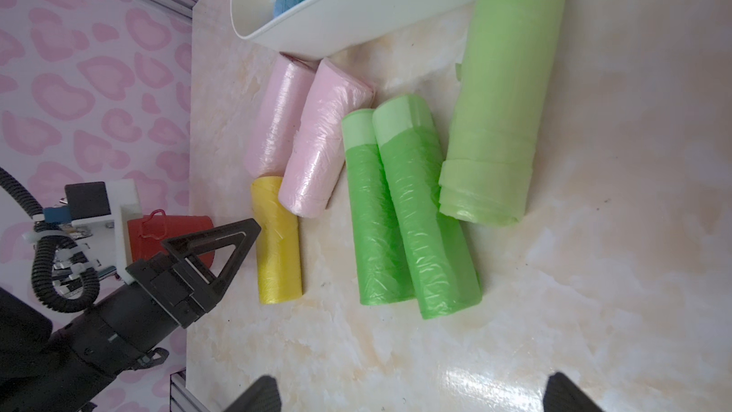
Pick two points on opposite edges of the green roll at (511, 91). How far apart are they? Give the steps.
Actual span ≈ 4.9 cm
Edge pixels: (461, 82), (545, 98)
Apparent span = √((545 - 461)² + (98 - 82)²) = 86 px
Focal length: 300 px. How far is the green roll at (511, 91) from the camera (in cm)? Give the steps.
Depth = focal length · actual span / apparent span = 300 · 4.9 / 86 = 17.1 cm
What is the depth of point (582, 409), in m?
0.076
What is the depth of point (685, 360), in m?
0.153
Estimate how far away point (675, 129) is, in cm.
15.6
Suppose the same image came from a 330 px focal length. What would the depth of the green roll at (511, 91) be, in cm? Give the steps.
Depth = focal length · actual span / apparent span = 330 · 4.9 / 86 = 18.8 cm
